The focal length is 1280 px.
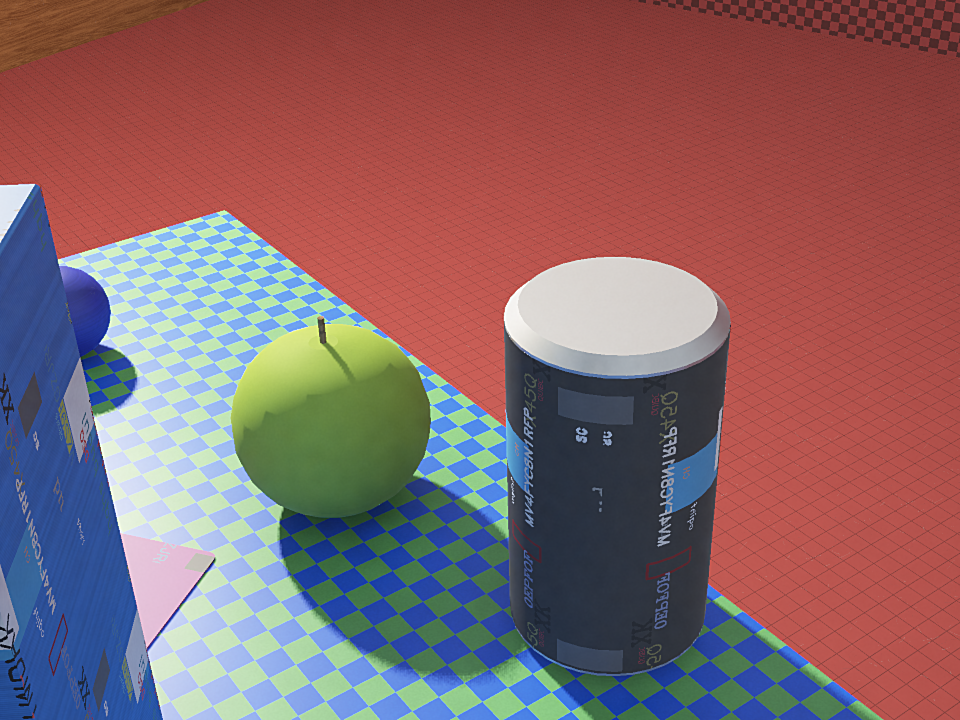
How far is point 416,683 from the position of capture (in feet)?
1.36

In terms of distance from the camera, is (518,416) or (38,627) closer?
(38,627)

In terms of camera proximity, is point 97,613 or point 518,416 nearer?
point 97,613

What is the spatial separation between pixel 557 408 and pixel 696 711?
114mm

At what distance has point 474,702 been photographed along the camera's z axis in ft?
1.33

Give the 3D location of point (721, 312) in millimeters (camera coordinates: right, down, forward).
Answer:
(70, -14, 370)

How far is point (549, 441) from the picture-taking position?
14.51 inches

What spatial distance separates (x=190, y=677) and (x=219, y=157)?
232.9 cm

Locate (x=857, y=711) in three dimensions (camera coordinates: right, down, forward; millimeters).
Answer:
(117, 109, 399)

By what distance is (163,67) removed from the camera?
3130mm

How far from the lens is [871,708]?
4.412ft

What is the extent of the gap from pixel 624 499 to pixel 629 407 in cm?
3.2

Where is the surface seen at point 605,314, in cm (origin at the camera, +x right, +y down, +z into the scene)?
(3.6, -1.3, 36.8)

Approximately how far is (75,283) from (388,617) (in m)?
0.23

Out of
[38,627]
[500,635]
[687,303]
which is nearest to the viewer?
[38,627]

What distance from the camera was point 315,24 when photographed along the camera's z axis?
3387 millimetres

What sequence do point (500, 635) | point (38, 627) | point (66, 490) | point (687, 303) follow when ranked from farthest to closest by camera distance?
1. point (500, 635)
2. point (687, 303)
3. point (66, 490)
4. point (38, 627)

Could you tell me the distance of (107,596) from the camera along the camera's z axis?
11.44 inches

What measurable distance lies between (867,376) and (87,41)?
2296 millimetres

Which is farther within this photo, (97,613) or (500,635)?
(500,635)

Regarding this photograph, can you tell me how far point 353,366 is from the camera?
45.4 centimetres

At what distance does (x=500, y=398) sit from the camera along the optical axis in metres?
1.86

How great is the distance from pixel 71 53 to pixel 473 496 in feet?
10.00
